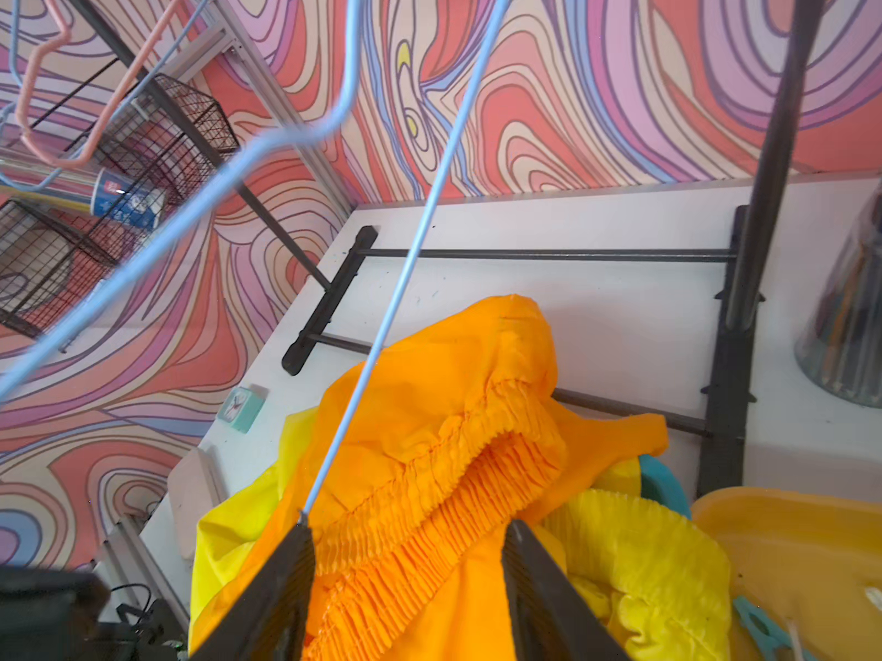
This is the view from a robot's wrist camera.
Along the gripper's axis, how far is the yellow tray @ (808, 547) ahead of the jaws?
The yellow tray @ (808, 547): 10.9 centimetres.
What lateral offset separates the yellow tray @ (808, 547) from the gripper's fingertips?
Roughly 28.0 centimetres to the right for the yellow tray @ (808, 547).
